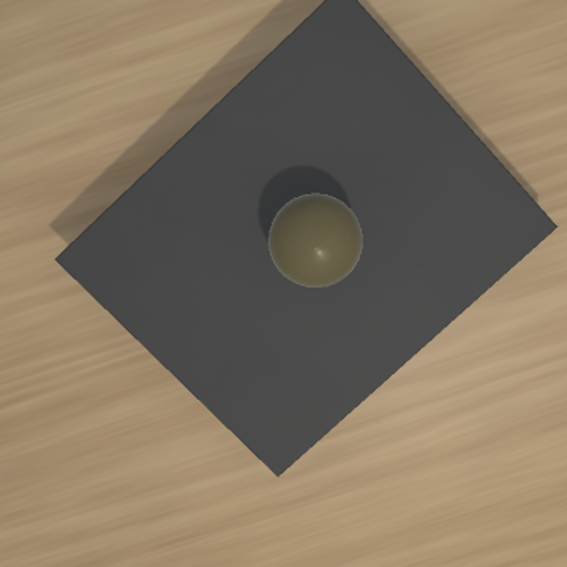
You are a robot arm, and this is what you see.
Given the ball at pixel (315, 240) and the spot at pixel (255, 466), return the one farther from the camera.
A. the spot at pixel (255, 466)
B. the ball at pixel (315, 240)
A
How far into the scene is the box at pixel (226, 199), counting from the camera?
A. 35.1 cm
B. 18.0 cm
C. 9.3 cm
A
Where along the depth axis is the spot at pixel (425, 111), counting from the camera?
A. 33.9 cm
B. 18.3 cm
A
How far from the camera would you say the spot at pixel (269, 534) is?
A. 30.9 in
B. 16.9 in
B
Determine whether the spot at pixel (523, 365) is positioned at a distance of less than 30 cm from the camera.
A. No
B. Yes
A
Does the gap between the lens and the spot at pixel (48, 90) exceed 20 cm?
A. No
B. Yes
B
